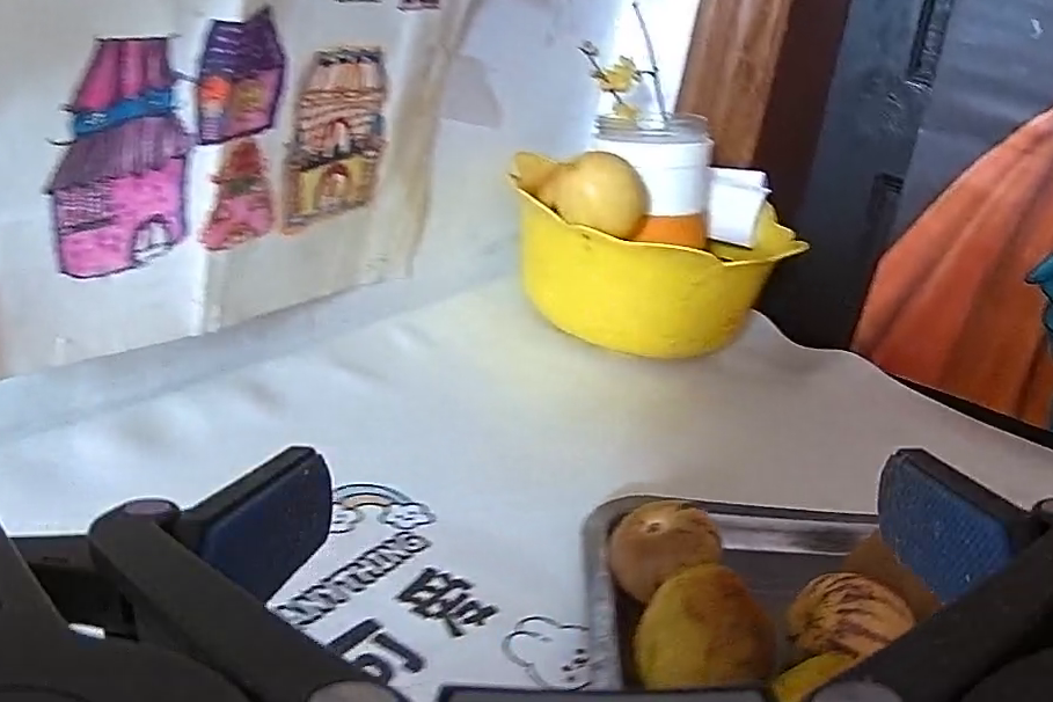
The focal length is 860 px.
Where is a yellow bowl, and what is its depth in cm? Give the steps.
Pixel: (612, 293)
Opposite edges: (521, 262), (761, 289)
Span in the image = sqrt((761 - 521)**2 + (289 - 262)**2) = 242 px
Actual span ~ 16.7 cm
Distance = focal length * actual span / span in the image = 860 * 16.7 / 242 = 59.3 cm
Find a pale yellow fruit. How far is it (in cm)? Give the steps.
Pixel: (657, 539)
Opposite edges: (612, 572), (707, 517)
Span in the image = sqrt((707 - 612)**2 + (572 - 517)**2) = 110 px
Actual span ~ 4.7 cm
Distance = focal length * actual span / span in the image = 860 * 4.7 / 110 = 36.7 cm
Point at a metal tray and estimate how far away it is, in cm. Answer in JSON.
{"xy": [780, 549], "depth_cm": 40.9}
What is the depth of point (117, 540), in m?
0.082
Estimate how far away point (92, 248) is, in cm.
34.7
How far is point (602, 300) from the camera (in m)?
0.564
